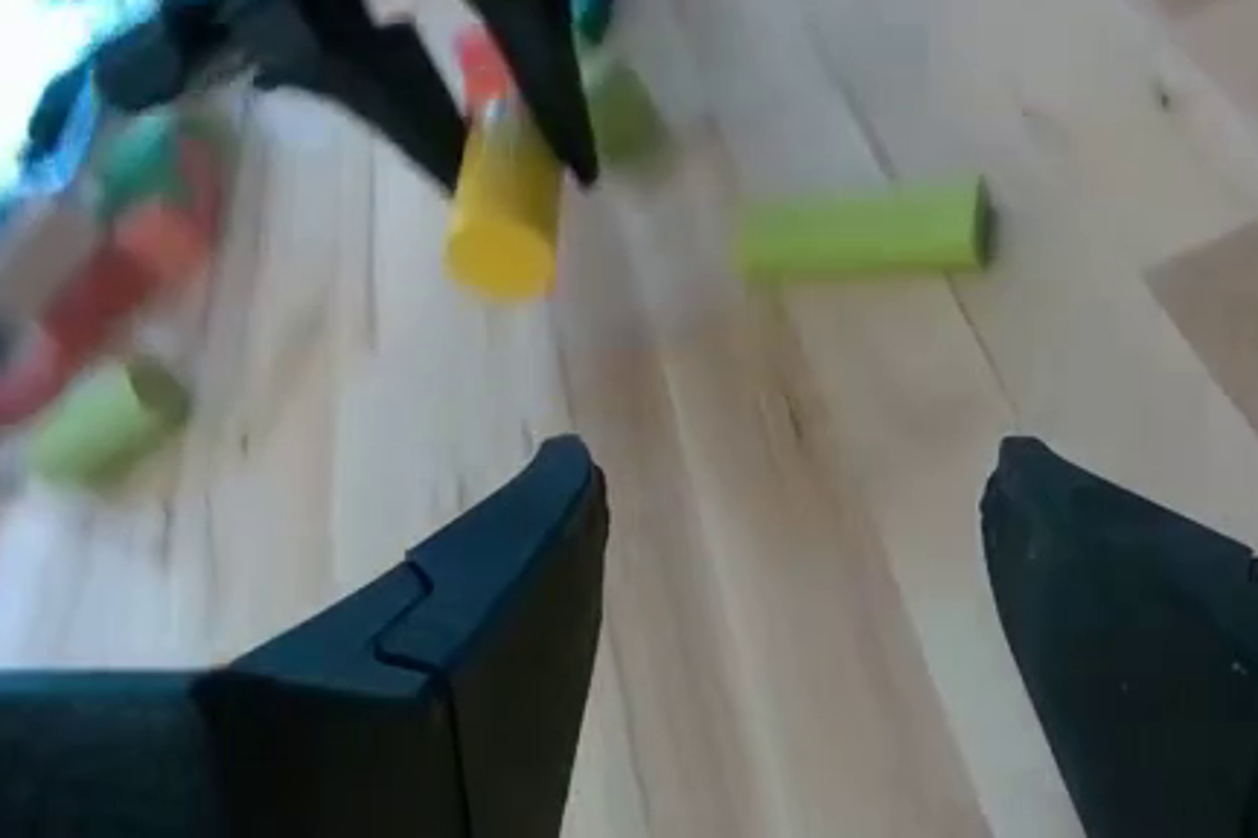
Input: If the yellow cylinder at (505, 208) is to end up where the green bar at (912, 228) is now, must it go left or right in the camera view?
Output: right
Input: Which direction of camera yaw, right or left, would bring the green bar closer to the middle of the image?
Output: right
